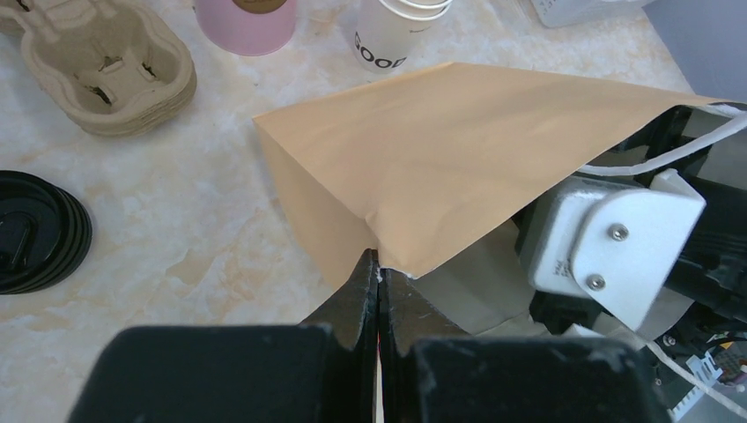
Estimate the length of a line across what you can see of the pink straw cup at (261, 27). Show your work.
True span ≈ 9.6 cm
Endpoints: (201, 27), (294, 27)
Span in pixels = 294 − 201 = 93 px
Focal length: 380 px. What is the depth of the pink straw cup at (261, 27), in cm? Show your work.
Depth = focal length × true span / span in pixels = 380 × 9.6 / 93 = 39.2 cm
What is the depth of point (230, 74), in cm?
40.4
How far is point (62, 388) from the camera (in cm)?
30.2
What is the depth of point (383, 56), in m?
0.422
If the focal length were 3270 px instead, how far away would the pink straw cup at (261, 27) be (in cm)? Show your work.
Depth = focal length × true span / span in pixels = 3270 × 9.6 / 93 = 337.5 cm
